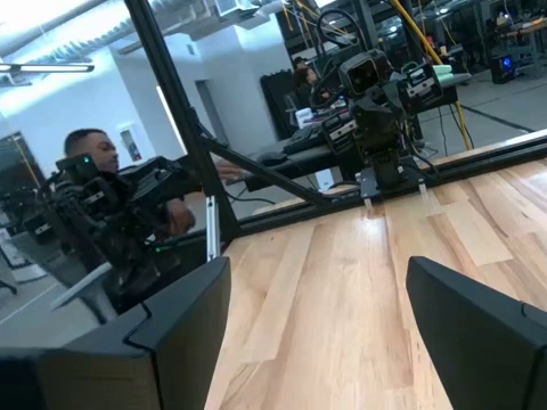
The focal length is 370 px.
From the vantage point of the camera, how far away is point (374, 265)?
0.502 m

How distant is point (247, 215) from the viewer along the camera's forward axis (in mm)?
885

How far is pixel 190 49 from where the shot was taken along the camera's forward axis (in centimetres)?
423.7

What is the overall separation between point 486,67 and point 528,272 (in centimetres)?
469.0

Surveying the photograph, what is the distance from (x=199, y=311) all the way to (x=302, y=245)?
58.2 centimetres

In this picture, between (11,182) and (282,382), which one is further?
(11,182)

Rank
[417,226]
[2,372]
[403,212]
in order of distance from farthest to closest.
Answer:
[403,212] > [417,226] > [2,372]

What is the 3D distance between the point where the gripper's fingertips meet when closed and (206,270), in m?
0.036

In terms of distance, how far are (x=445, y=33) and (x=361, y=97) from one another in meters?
4.494

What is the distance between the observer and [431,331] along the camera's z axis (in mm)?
91

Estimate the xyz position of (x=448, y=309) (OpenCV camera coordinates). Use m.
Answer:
(0.040, 0.024, 0.083)

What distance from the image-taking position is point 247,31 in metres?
4.098

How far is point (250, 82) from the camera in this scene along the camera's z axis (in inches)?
166.76

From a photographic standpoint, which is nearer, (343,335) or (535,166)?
(343,335)

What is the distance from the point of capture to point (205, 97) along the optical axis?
14.371ft

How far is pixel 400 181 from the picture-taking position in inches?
28.05

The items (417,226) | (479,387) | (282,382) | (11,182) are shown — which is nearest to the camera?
(479,387)

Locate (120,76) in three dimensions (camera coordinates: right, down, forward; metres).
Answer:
(-1.717, -1.441, 4.241)

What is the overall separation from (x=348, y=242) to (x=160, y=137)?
421.7cm

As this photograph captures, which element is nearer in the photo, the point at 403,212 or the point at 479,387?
the point at 479,387

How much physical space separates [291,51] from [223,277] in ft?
14.192

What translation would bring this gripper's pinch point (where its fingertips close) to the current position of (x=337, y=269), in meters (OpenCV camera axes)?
(0.077, 0.073, 0.420)

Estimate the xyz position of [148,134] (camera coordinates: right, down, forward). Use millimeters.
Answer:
(-1456, -820, 4414)

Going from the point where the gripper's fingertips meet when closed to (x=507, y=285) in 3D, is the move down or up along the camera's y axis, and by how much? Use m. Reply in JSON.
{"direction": "down", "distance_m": 0.064}

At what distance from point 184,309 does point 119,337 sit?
0.013 m

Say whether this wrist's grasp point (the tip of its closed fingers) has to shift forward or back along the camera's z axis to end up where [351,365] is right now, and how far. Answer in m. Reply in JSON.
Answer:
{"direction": "forward", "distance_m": 0.237}

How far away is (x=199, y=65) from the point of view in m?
4.301
